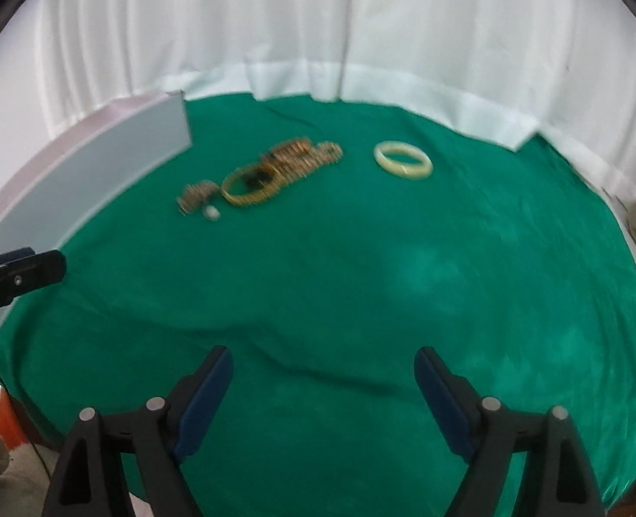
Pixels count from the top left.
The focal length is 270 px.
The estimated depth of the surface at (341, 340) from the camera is 16.7 cm.
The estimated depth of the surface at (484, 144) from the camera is 41.6 cm.
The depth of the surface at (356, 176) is 29.7 cm.
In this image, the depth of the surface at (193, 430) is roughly 6.2 cm.
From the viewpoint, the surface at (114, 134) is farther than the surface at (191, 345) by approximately 8.7 cm.
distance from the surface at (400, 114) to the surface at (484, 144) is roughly 17.5 cm
